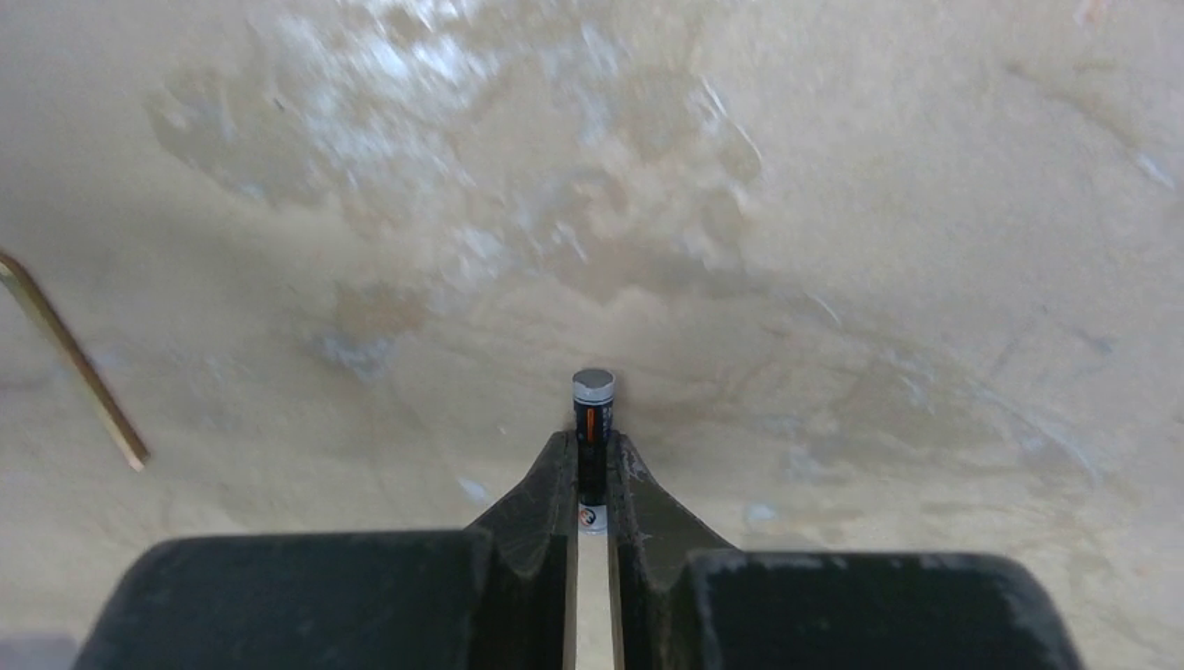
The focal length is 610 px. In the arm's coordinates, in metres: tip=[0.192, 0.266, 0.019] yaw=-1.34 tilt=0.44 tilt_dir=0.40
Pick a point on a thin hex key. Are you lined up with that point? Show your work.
Thin hex key: pixel (18, 279)
Going straight down, the gripper lands at: (597, 440)
Offset right in the picture ≈ -0.134 m
Offset up in the picture ≈ 0.041 m
Picture right, in the arm's axes = (cos(yaw), sin(yaw)) = (cos(-1.34), sin(-1.34)) = (0.229, -0.973)
Picture up, in the arm's axes = (-sin(yaw), cos(yaw)) = (0.973, 0.229)
Move = offset right * picture right + offset up * picture up = -0.134 * (0.229, -0.973) + 0.041 * (0.973, 0.229) = (0.009, 0.140) m
New position = tip + move = (0.192, 0.266) + (0.009, 0.140) = (0.201, 0.406) m
Length of the move = sqrt(0.009^2 + 0.140^2) = 0.140 m
Lined up (within 0.02 m)? 0.140 >= 0.02, so no
